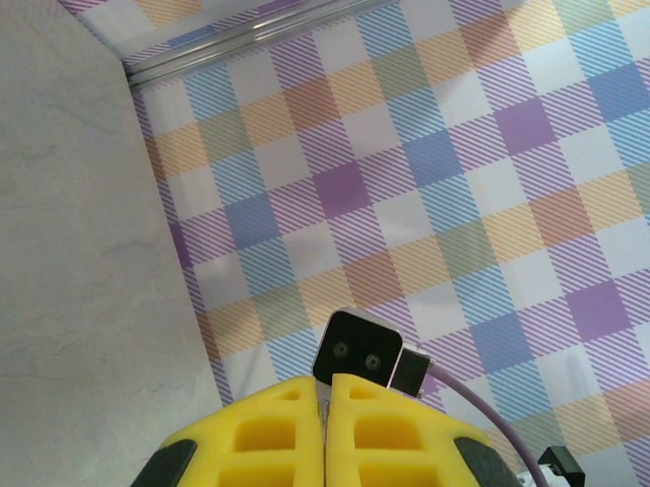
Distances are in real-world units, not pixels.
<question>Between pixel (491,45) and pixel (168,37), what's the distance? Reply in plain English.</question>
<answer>roughly 23.3 inches</answer>
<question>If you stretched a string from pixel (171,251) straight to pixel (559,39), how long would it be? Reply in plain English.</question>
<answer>It comes to 31.0 inches.</answer>
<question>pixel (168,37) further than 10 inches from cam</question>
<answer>yep</answer>
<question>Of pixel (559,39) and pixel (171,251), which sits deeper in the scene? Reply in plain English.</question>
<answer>My answer is pixel (559,39).</answer>
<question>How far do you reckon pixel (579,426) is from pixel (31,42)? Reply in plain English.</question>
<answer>Looks like 38.2 inches.</answer>
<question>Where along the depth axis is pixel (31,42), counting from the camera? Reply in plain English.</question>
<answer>I'd estimate 17.5 inches.</answer>
